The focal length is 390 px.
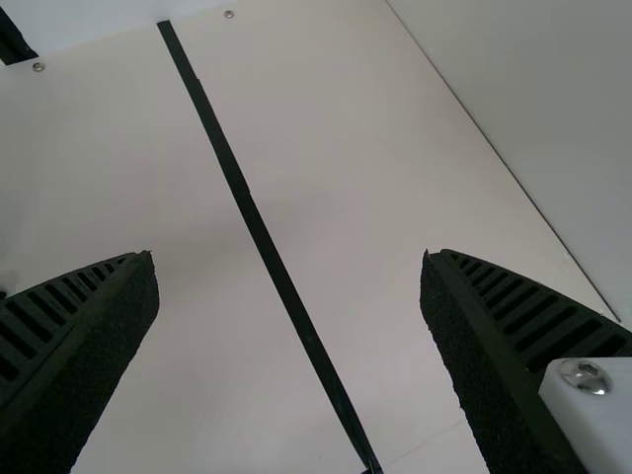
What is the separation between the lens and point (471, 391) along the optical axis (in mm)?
80

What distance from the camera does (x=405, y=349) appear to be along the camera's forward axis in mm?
392

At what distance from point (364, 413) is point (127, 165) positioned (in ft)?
1.226

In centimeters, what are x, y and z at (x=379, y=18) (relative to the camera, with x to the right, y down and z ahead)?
(9.1, -31.7, 56.0)

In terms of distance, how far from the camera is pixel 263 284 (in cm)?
40.7

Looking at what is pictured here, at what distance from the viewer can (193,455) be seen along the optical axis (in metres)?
0.346

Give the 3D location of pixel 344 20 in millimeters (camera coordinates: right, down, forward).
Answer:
(39, -311, 554)

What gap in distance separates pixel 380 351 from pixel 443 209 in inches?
7.09

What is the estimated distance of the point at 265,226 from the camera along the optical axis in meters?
0.431

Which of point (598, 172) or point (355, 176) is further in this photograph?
point (355, 176)

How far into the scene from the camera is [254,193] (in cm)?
44.5

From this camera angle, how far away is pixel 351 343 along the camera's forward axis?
390mm

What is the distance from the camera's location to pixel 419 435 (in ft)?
1.192

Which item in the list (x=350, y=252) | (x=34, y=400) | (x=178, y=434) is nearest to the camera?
(x=34, y=400)

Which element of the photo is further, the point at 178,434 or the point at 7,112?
the point at 7,112

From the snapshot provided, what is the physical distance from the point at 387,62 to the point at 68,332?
1.772 feet

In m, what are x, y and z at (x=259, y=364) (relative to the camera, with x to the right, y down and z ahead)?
(-0.056, 0.125, 0.378)

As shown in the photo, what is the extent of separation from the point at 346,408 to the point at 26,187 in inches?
16.59

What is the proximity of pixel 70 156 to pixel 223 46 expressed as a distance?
0.241 m

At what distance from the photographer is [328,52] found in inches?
20.84

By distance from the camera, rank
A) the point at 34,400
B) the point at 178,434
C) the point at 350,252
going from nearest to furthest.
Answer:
the point at 34,400 < the point at 178,434 < the point at 350,252

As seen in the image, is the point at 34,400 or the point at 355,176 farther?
the point at 355,176
